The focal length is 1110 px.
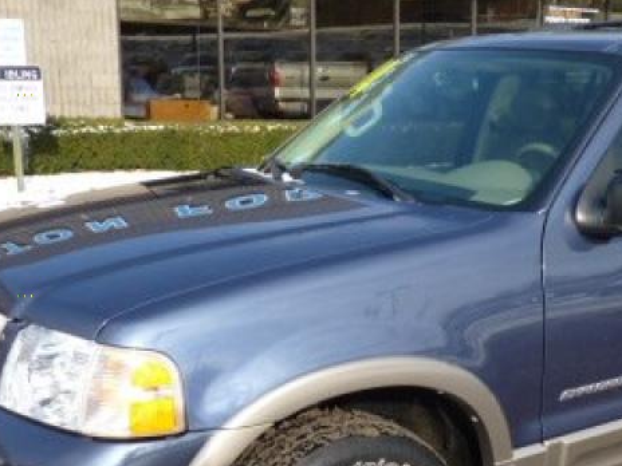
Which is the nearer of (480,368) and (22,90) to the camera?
(480,368)

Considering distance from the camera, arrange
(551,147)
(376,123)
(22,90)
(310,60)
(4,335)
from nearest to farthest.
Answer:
(4,335) < (551,147) < (376,123) < (22,90) < (310,60)

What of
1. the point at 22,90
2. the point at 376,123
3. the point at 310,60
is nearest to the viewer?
the point at 376,123

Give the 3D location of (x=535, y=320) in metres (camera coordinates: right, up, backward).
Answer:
(0.66, -0.26, -3.21)

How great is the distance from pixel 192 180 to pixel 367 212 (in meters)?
1.09

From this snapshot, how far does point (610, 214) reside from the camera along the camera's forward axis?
330 centimetres

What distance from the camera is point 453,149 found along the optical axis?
3862 mm

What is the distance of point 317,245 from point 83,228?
82 cm

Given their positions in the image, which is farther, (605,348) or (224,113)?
(224,113)

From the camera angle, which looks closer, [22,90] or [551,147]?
[551,147]

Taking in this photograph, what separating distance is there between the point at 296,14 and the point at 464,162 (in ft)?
48.0

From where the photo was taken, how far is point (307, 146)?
4.41 m

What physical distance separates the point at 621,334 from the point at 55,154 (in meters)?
11.9

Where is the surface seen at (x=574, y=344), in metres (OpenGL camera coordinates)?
(0.80, -0.34, -3.30)

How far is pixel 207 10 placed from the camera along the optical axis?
17.2 meters

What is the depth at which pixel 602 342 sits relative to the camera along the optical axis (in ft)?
11.0

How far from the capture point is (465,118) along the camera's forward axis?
396 centimetres

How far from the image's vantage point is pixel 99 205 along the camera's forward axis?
3.88 metres

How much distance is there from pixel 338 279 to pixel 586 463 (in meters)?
1.13

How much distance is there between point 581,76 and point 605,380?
1039 millimetres

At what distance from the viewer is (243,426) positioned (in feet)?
9.13

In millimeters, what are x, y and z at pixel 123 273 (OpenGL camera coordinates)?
(-489, -111, -2989)

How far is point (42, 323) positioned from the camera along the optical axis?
289 centimetres
